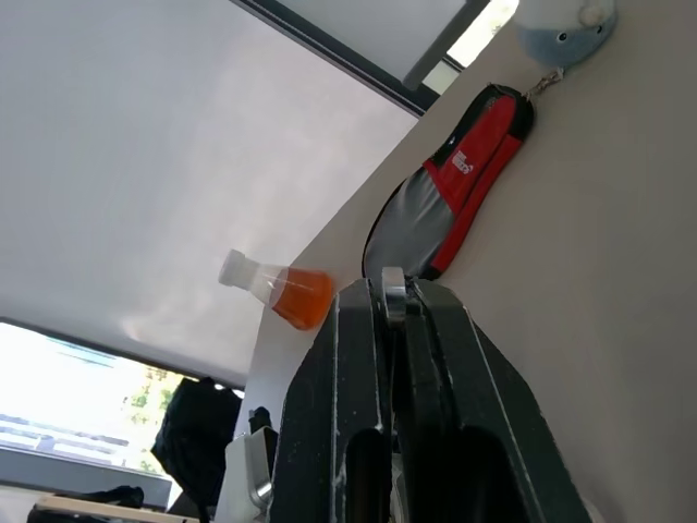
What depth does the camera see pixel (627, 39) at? 13.9 in
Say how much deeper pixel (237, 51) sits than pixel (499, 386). 30.4 in
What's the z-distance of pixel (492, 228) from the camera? 16.2 in
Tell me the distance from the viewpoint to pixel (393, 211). 22.5 in
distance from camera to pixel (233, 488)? 9.4 in
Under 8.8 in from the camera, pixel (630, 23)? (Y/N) N
